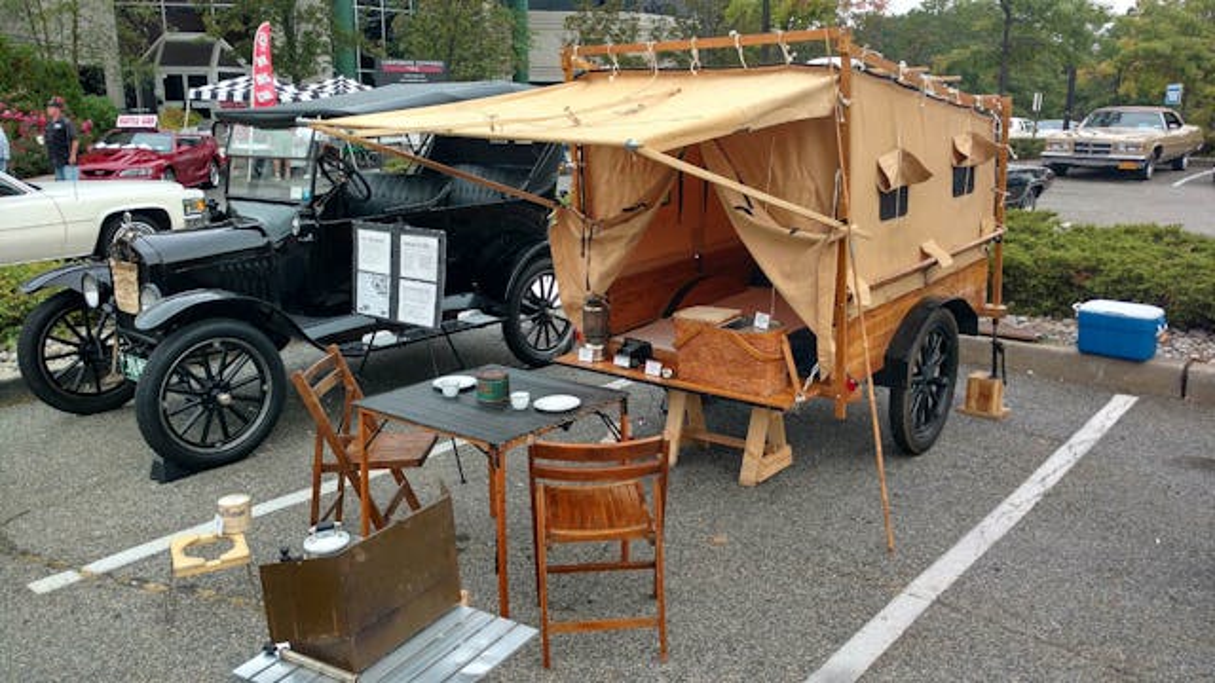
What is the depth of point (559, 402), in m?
4.422
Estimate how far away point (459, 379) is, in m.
4.809
